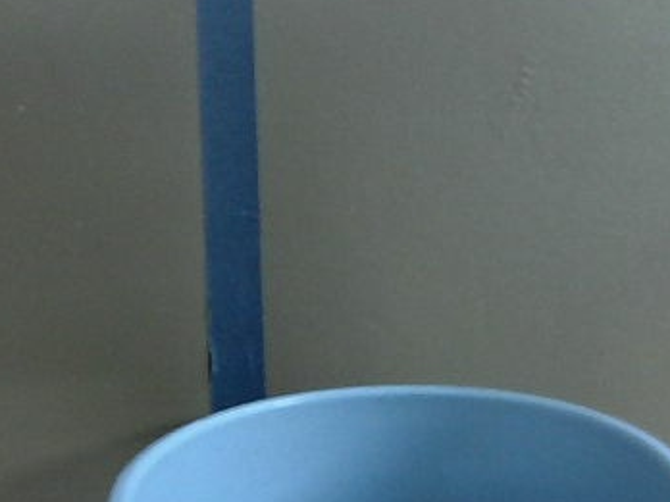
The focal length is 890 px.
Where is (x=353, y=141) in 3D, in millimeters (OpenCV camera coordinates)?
(3, -20, 166)

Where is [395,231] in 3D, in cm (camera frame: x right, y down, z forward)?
(1.1, -0.4, 16.8)

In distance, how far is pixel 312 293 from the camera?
6.46 inches

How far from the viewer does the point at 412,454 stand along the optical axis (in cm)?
14.7

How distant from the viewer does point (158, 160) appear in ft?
0.516

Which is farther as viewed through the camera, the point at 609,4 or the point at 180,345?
the point at 609,4

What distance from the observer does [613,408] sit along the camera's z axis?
0.180 m

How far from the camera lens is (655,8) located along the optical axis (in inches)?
7.16

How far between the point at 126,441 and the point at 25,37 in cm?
7.1

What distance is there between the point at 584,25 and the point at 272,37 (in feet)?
0.202

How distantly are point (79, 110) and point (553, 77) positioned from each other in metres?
0.089

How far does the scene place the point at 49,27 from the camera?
0.153 m

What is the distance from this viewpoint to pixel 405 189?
169 mm

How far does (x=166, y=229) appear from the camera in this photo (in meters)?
0.157

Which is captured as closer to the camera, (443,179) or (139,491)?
(139,491)

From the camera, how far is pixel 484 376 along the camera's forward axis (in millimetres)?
173

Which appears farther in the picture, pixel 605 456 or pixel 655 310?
pixel 655 310

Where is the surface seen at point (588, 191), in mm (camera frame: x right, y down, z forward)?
(50, -12, 178)

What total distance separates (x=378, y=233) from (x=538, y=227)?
0.107ft

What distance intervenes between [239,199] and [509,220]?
0.052m

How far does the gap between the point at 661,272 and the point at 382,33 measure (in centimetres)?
7.4
